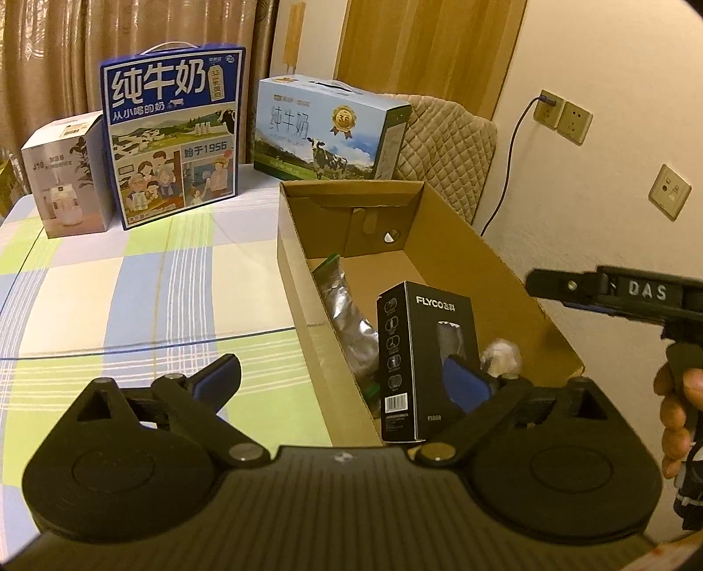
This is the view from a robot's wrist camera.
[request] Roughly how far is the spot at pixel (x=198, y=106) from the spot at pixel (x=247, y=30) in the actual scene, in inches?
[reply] 38.3
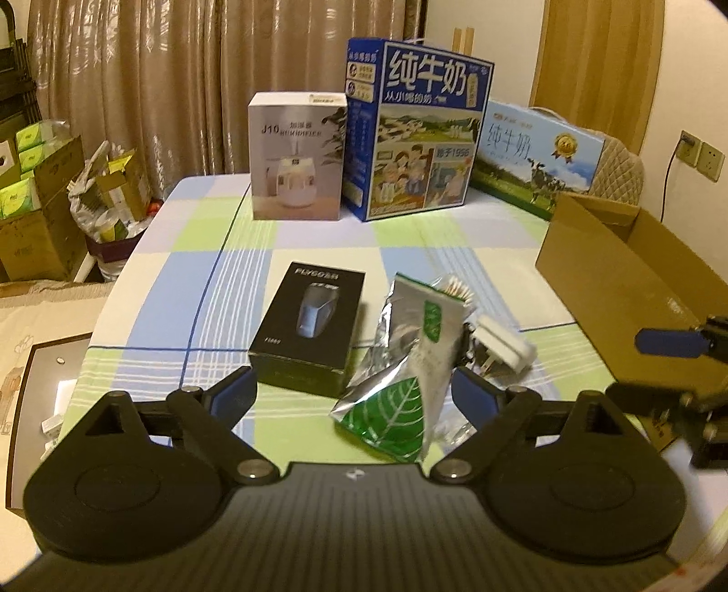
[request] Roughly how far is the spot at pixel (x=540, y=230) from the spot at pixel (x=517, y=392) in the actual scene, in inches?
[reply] 23.0
